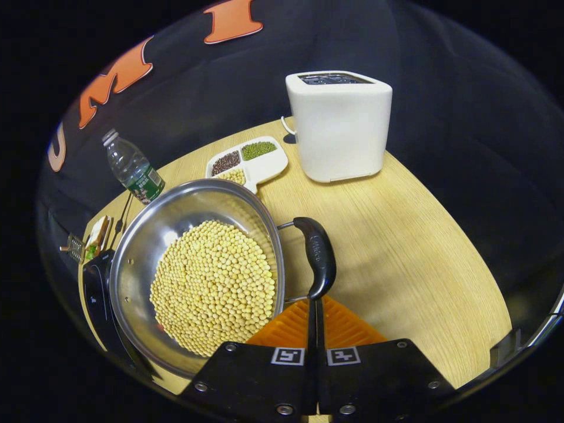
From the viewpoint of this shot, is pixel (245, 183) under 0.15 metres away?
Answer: no
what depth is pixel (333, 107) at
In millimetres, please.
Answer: ~164 millimetres
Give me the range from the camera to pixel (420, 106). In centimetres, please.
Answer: ~39.2 centimetres
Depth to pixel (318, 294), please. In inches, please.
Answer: ~4.6 inches
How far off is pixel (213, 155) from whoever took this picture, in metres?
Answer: ~0.438 metres
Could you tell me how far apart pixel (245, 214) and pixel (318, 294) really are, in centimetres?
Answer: ~14.2 centimetres
